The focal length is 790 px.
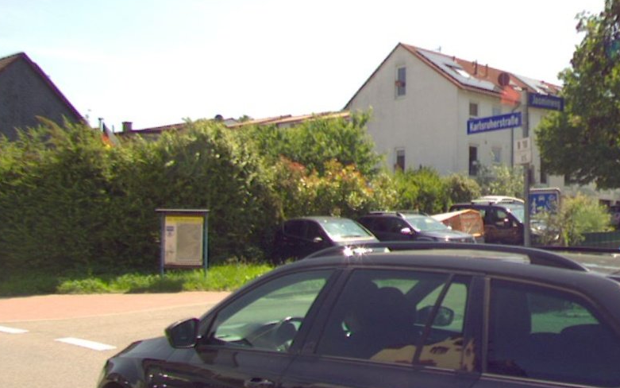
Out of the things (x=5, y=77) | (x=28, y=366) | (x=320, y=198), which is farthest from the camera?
(x=5, y=77)

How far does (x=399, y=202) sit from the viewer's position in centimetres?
2621

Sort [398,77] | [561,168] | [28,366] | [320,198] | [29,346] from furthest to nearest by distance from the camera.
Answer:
[398,77]
[561,168]
[320,198]
[29,346]
[28,366]

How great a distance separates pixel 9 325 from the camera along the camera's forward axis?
49.1ft

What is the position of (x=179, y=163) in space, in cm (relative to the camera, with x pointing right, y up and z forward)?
(-322, 74, 2154)

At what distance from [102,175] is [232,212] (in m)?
3.38

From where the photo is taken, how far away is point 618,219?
135 ft

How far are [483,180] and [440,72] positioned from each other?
757 centimetres

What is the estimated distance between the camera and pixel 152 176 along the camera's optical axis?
69.5ft

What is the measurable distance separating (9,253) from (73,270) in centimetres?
168

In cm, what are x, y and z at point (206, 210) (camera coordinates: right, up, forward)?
(-258, -42, 2187)

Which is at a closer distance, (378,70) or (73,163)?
(73,163)

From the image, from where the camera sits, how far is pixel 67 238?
68.9 feet

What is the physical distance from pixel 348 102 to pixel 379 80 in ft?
9.69

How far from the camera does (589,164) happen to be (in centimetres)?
4259

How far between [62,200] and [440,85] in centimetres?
3392

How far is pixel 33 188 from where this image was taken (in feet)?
69.5

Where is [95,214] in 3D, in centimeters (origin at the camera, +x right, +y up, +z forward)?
(-507, -51, 2097)

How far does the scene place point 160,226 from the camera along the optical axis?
64.8 feet

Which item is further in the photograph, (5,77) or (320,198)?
(5,77)

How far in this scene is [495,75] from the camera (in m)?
58.8

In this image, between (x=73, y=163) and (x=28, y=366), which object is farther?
(x=73, y=163)

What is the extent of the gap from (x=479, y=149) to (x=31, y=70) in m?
26.0
